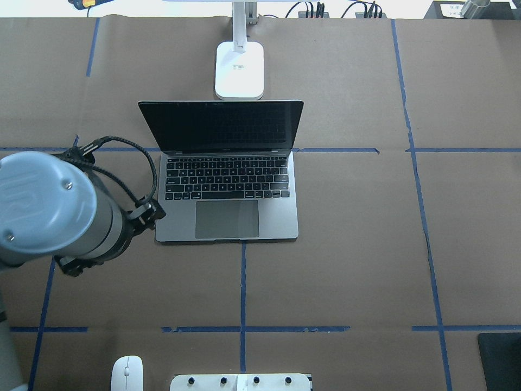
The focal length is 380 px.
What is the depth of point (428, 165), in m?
0.889
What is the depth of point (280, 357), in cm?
73.8
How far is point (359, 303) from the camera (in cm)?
77.5
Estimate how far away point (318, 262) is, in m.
0.805
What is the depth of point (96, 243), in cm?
37.3
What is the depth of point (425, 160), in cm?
89.3
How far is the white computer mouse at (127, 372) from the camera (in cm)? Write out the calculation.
Opposite edges: (111, 372), (143, 372)
Real span: about 5.9 cm
Apparent span = 143 - 111 = 32 px
Distance = focal length * real span / apparent span = 380 * 5.9 / 32 = 70.1 cm
